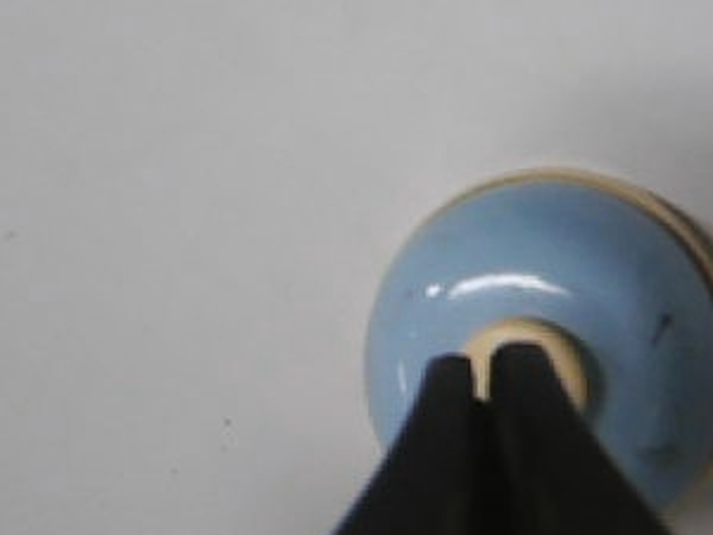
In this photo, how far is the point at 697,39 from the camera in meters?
0.20

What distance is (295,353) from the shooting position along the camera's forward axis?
0.741 ft

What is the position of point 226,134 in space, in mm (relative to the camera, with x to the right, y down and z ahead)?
(-25, -26, 229)

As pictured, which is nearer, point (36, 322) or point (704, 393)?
point (704, 393)

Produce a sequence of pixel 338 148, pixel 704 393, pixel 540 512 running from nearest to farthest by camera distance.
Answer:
pixel 540 512 → pixel 704 393 → pixel 338 148

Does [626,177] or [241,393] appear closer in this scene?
[626,177]

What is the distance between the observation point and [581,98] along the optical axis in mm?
208

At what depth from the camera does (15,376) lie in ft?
0.80

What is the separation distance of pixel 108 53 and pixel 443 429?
16.0 cm

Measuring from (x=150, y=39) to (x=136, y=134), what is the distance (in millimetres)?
19

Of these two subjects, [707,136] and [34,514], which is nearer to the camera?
[707,136]

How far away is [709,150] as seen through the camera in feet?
0.66

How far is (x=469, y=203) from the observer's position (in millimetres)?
188

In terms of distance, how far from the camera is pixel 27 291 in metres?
0.24

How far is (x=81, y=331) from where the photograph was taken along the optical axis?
239 millimetres

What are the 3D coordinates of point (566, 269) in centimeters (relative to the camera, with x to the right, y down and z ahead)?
(3.2, 0.1, 17.6)

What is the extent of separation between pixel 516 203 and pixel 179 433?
8.7cm

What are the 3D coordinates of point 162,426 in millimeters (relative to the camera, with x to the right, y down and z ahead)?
(-36, 30, 234)

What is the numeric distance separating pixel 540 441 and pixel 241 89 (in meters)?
0.15

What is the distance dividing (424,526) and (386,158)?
141mm

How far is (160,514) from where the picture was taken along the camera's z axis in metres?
0.23

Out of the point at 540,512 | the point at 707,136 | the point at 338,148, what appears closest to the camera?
the point at 540,512

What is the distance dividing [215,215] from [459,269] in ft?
0.22
